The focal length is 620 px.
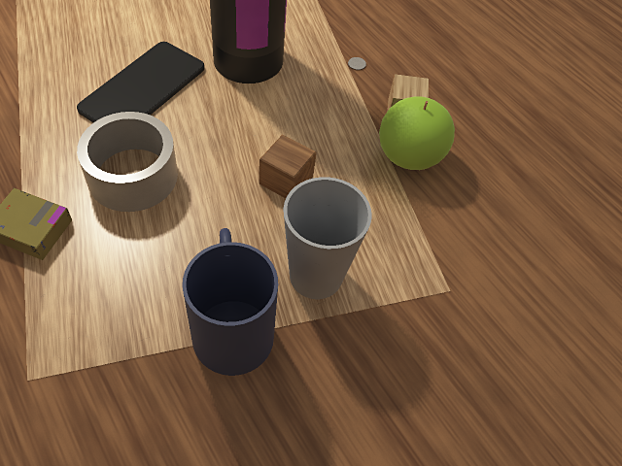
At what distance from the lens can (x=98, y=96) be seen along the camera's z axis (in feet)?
2.33

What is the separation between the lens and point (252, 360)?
0.53m

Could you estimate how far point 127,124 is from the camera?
0.65m

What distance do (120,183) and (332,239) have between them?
8.42 inches

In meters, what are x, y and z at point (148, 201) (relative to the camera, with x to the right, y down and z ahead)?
(-0.167, -0.032, 0.629)

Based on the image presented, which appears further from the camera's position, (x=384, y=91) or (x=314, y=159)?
(x=384, y=91)

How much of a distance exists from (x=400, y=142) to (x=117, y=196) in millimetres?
295

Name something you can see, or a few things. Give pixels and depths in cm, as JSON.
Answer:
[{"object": "phone", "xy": [143, 83], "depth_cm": 72.7}, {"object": "cup", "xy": [327, 224], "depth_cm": 58.4}, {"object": "mug", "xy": [231, 297], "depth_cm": 57.6}]

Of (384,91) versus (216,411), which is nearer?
(216,411)

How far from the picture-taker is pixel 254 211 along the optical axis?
2.123ft

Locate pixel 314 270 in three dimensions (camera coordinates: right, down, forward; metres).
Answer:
(0.003, 0.032, 0.539)

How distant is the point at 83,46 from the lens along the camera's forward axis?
76.8cm

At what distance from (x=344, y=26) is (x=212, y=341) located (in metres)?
0.51

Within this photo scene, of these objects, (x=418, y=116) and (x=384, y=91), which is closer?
(x=418, y=116)

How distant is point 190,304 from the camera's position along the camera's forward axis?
0.47 metres

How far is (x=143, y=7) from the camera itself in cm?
81.9

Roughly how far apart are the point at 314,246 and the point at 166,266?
177 millimetres

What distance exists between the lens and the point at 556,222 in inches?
26.47
